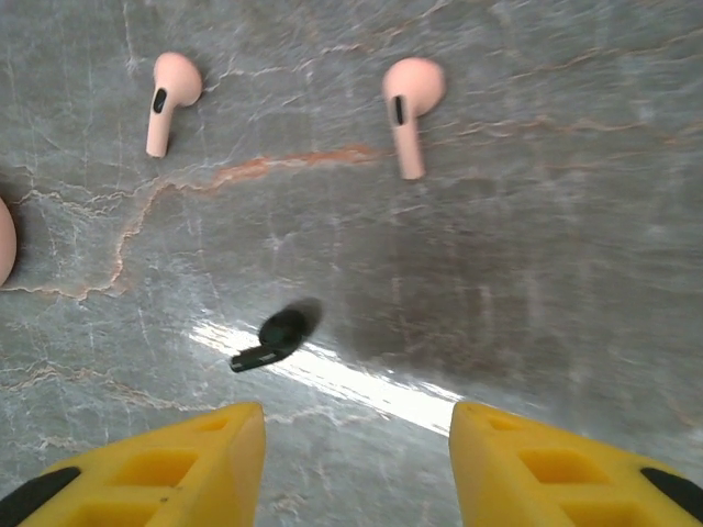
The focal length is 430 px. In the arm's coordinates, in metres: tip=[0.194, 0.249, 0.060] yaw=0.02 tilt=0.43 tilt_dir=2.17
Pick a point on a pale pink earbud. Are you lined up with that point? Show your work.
Pale pink earbud: at (413, 82)
Where the gripper would land: (391, 358)
Gap right in the image ≈ 0.008 m
Gap up in the image ≈ 0.081 m
Image right, in the arm's axes = (cos(yaw), sin(yaw)) = (cos(0.02), sin(0.02)) = (1.000, 0.020)
Image up, in the arm's axes = (-sin(yaw), cos(yaw)) = (-0.020, 1.000)
Move = gap right * image right + gap up * image up = 0.008 * (1.000, 0.020) + 0.081 * (-0.020, 1.000) = (0.006, 0.081) m
Target = tip + move = (0.194, 0.249) + (0.006, 0.081) = (0.200, 0.330) m
Distance to move = sqrt(0.006^2 + 0.081^2) = 0.081 m
Lined up (within 0.02 m)? 0.081 >= 0.02, so no
